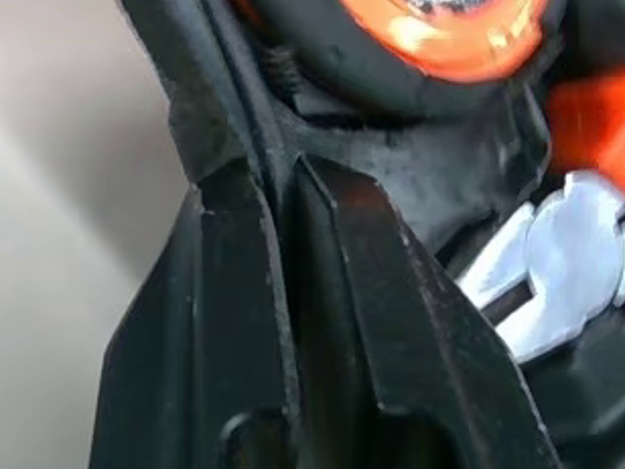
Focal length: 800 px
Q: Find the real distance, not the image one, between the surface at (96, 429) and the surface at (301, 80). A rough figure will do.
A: 2 in
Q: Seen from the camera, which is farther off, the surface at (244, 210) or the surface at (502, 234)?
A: The surface at (502, 234)
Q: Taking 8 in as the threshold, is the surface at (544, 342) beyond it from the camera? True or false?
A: False
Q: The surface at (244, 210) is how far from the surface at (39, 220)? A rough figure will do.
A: 4 in
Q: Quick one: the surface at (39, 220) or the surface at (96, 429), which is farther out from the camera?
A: The surface at (39, 220)
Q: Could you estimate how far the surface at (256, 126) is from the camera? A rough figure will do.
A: 4 in
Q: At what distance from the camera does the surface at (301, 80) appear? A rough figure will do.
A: 4 in
